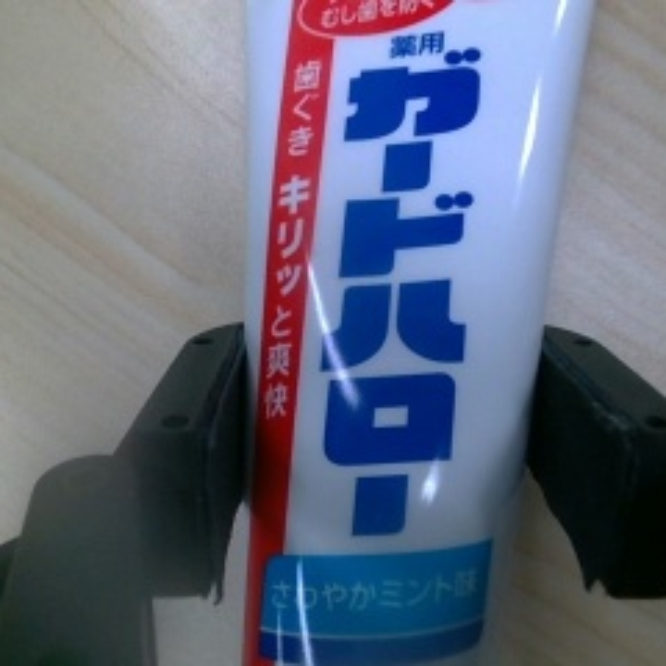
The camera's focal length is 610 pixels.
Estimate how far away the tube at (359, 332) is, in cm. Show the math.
Real span ≈ 3.9 cm
Endpoints: (246, 332), (543, 333)
Span in the image = √((543 − 246)² + (333 − 332)²) = 297 px
Depth = focal length × real span ÷ span in the image = 610 × 3.9 ÷ 297 = 8.0 cm
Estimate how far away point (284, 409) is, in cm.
7.4
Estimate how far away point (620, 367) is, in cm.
8.0
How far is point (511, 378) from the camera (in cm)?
7.6
